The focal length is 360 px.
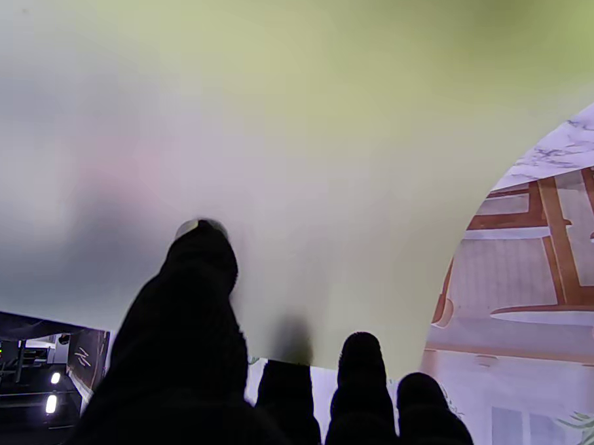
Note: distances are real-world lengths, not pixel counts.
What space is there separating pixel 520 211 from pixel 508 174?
0.710 feet

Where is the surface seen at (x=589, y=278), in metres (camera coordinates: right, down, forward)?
(0.370, 0.072, 0.467)

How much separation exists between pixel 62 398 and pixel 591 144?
5.52 metres

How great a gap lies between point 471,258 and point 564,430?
9.56 inches

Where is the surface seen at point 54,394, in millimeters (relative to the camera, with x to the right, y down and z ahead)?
(-3026, 2137, 4168)

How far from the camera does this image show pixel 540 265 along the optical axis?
506 millimetres

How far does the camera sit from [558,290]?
1.590ft

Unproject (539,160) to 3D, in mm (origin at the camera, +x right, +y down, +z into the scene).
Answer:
(208, -53, 320)

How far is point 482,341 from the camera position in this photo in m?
0.52

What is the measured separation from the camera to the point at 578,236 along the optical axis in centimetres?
48.3

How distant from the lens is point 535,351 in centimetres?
47.6

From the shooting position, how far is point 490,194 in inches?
21.63

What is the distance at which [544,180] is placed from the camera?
50.6cm

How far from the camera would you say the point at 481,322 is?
0.54 m

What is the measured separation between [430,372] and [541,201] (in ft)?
0.97

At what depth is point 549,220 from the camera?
505mm

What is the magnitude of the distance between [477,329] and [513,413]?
115mm

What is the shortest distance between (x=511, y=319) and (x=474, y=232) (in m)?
0.14
